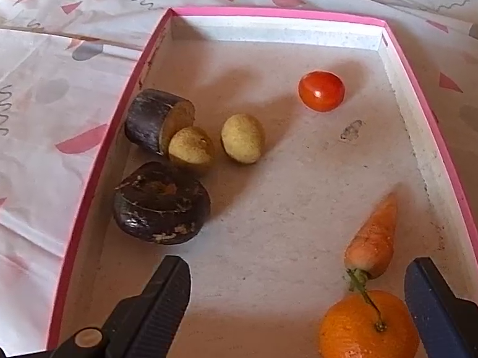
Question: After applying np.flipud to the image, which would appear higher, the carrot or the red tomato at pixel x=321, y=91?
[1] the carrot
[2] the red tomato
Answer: [1] the carrot

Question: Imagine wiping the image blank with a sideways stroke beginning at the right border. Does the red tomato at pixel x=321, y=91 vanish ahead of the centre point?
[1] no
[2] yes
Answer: [2] yes

